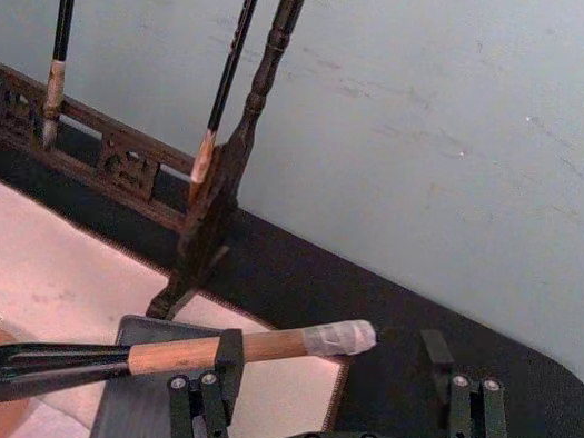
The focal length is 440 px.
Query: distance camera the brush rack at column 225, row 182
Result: 11.5 inches
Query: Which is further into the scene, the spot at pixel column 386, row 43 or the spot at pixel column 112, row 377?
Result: The spot at pixel column 386, row 43
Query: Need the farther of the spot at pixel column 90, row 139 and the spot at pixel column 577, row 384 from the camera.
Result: The spot at pixel column 90, row 139
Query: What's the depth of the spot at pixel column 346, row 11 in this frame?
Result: 15.2 inches
